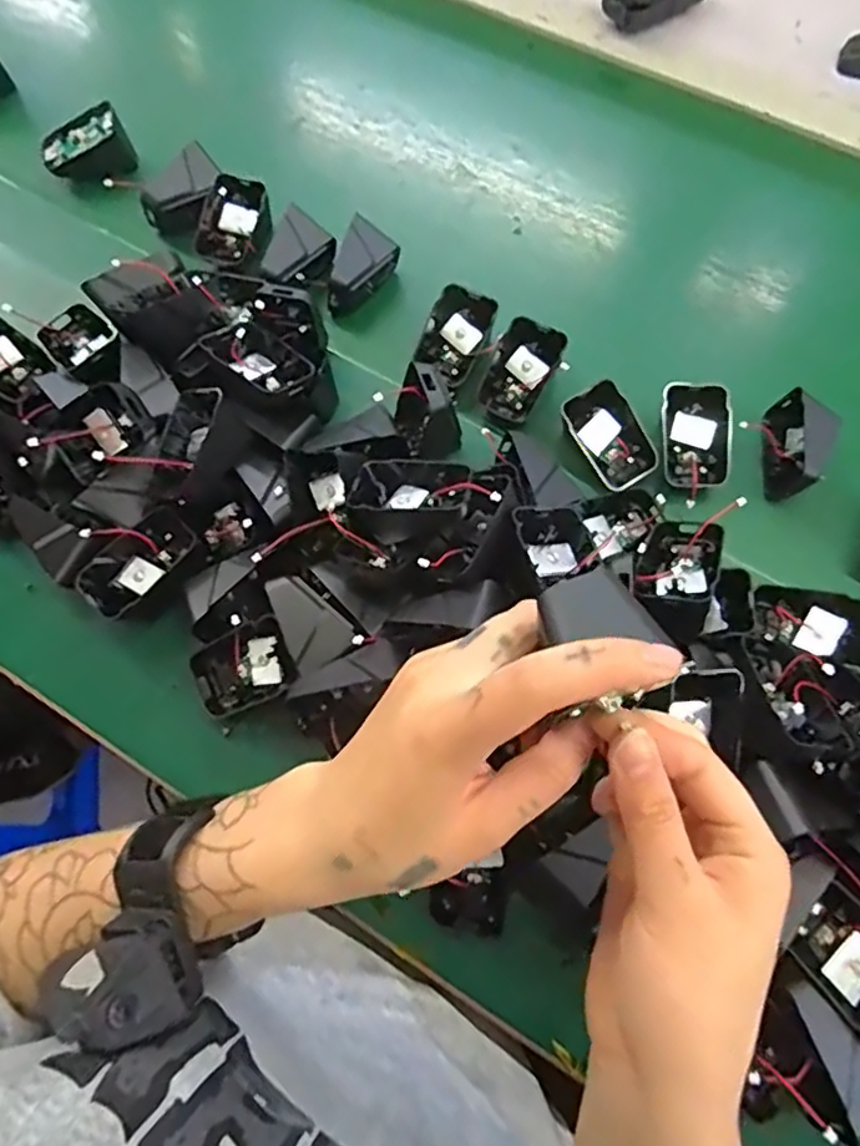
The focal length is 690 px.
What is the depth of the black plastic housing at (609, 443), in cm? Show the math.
Opposite edges: (582, 392), (638, 483)
True span ≈ 7.4 cm
Span in pixels = √((638 − 582)² + (483 − 392)²) = 107 px
Depth = focal length × true span / span in pixels = 690 × 7.4 / 107 = 47.7 cm
